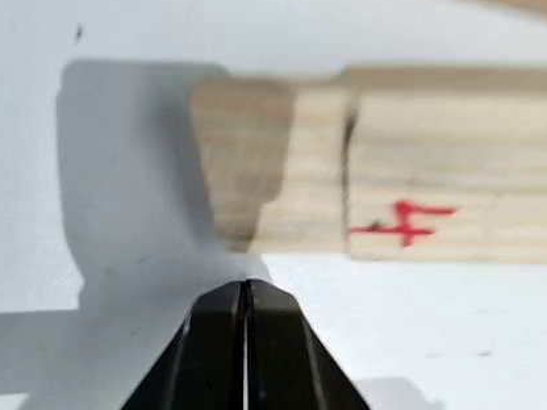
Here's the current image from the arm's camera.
What's the distance to the spot at pixel (238, 17) from the camera position? No need to be exact.
0.10 m
Depth reading at the spot at pixel (76, 293)? No need to be exact.
0.09 m
Camera distance of the spot at pixel (126, 287)? No need to be exact.
0.09 m
Find the depth of the spot at pixel (63, 362). No need to be exact.
0.09 m
Estimate how far from the lens the spot at pixel (243, 19) is. No need to be exact.
0.10 m
Distance from the spot at pixel (126, 287) to the spot at pixel (243, 19)? No need to be exact.
0.07 m
Please determine how far apart the spot at pixel (57, 0) and the spot at pixel (155, 93) are. No need to be exact.
0.03 m
Estimate the distance between the camera and the spot at pixel (57, 0). No need to be exact.
0.09 m
